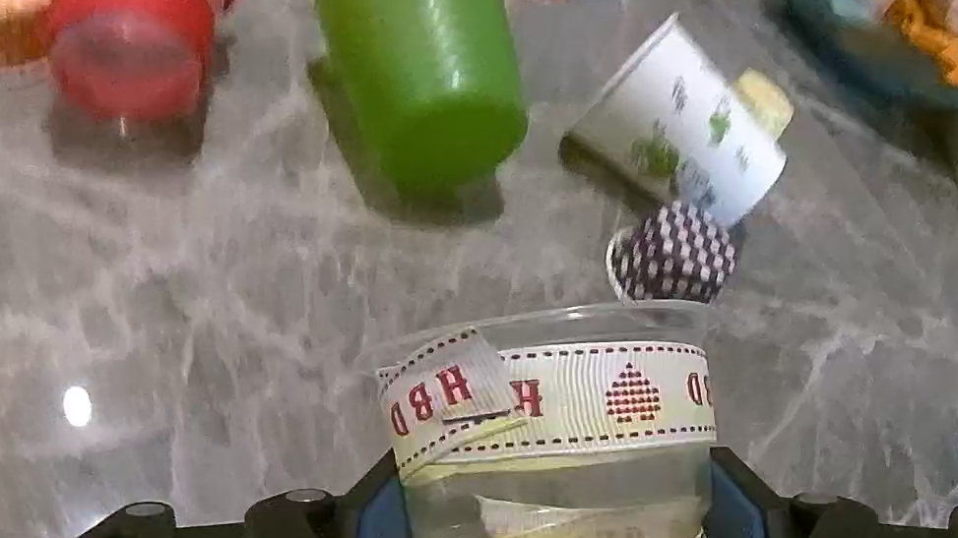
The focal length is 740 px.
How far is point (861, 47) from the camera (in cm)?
50.5
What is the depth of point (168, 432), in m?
0.17
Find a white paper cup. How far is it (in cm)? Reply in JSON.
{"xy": [670, 123], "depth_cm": 28.5}
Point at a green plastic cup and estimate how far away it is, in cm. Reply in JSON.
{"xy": [414, 22], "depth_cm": 22.7}
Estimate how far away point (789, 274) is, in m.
0.35
